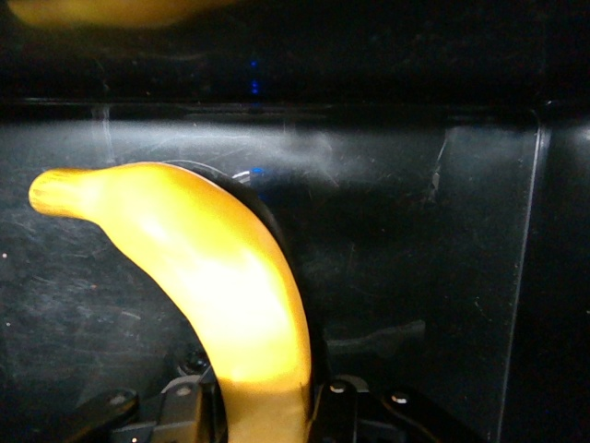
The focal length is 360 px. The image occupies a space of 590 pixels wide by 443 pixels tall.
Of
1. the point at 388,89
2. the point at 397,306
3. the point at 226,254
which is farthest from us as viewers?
the point at 397,306

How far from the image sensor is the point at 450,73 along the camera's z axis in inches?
4.61

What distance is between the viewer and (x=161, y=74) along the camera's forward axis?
11.3 centimetres

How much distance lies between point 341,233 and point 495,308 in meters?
0.08

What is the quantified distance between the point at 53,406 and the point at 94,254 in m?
0.07

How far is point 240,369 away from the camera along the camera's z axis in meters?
0.10

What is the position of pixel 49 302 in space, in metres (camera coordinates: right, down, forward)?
(-0.104, 0.032, 0.149)

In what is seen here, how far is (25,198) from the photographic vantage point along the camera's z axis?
0.456 ft

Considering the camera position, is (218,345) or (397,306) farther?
(397,306)

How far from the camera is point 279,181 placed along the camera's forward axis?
14.5 centimetres

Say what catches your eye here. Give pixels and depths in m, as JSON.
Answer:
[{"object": "banana", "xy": [221, 277], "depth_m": 0.096}]

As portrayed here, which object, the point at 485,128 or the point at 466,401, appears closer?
the point at 485,128

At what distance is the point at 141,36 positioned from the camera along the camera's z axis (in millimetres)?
90

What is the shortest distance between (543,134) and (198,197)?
0.14 m

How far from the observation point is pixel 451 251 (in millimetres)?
158

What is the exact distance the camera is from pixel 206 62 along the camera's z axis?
0.344 ft

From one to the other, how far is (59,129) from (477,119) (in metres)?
0.17

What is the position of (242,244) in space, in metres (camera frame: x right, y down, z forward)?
(-0.015, 0.005, 0.098)
